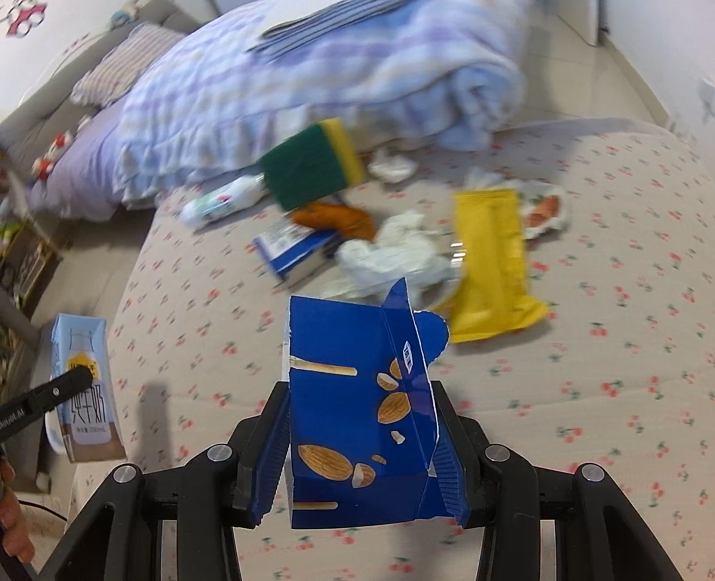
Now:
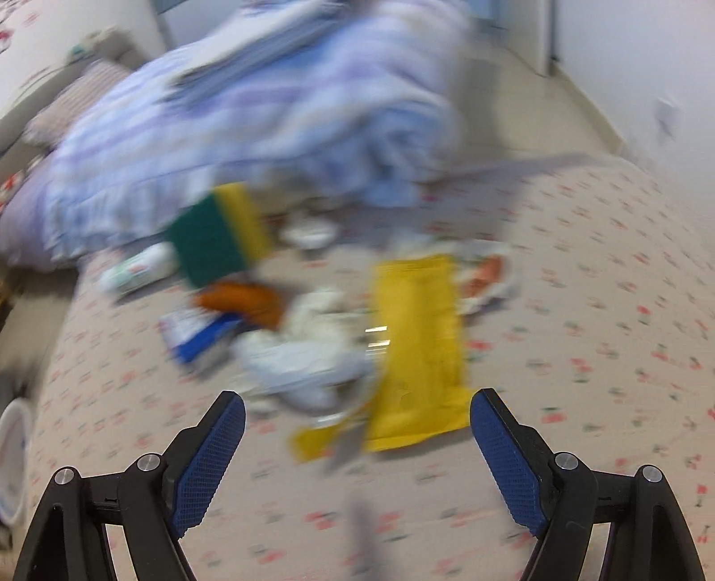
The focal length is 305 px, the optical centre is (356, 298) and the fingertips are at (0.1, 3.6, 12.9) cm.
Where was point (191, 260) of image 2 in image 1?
[286, 185]
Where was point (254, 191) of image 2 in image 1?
[347, 129]
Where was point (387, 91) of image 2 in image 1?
[466, 52]
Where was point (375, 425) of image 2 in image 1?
[455, 322]
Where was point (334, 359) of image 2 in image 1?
[426, 262]
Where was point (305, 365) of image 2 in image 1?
[402, 266]
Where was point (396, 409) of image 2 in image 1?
[472, 309]
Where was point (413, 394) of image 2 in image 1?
[487, 297]
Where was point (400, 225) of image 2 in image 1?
[471, 166]
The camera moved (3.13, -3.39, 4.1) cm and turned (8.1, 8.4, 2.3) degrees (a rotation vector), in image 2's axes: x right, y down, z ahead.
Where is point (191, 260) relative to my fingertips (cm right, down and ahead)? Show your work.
Match in image 1: (286, 185)
Lens distortion: too large to triangulate
Estimated depth: about 19.8 cm
Right of the camera: about -12.0 cm
Down from the camera: about -2.8 cm
From the fingertips = (right, down, depth) - fingertips = (-12.0, -2.8, 19.8) - (0.1, 3.6, 12.9) = (-12.1, -6.4, 6.9) cm
Would the fingertips close on that exact spot? no
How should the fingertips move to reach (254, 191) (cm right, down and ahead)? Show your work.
Match in image 1: (347, 129)
Lens distortion: too large to triangulate
Estimated depth: about 24.5 cm
Right of the camera: about -8.9 cm
Down from the camera: about -9.4 cm
From the fingertips = (right, down, depth) - fingertips = (-8.9, -9.4, 24.5) - (0.1, 3.6, 12.9) = (-9.0, -13.0, 11.6) cm
Would the fingertips close on that exact spot? no
